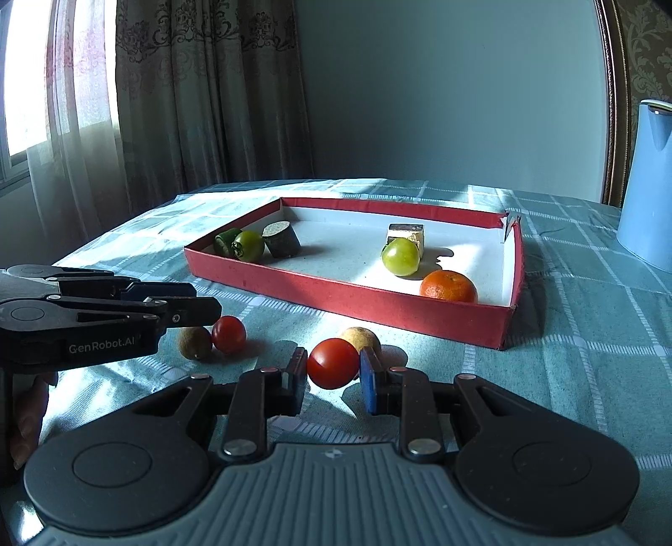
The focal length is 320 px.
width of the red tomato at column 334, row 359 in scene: 2.4 centimeters
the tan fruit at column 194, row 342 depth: 19.9 centimeters
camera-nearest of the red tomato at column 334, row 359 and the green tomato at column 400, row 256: The red tomato
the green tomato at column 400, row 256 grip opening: 3.5 centimeters
